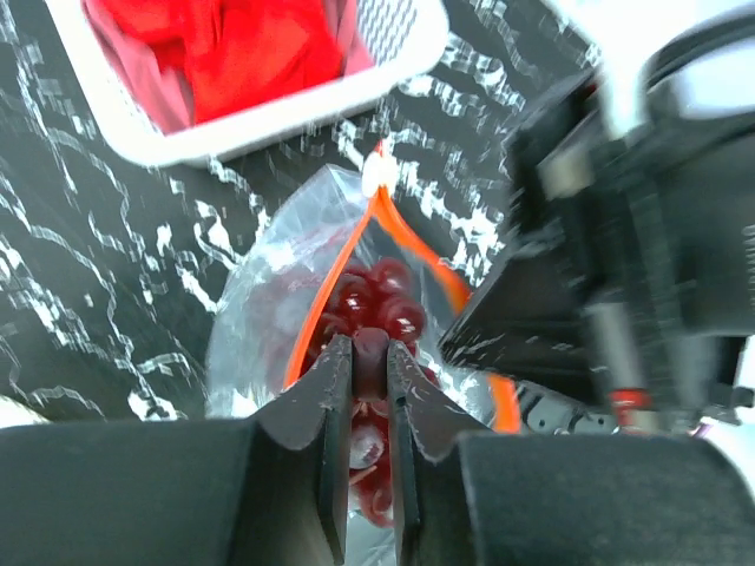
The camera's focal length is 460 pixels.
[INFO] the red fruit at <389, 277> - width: 1.8 centimeters.
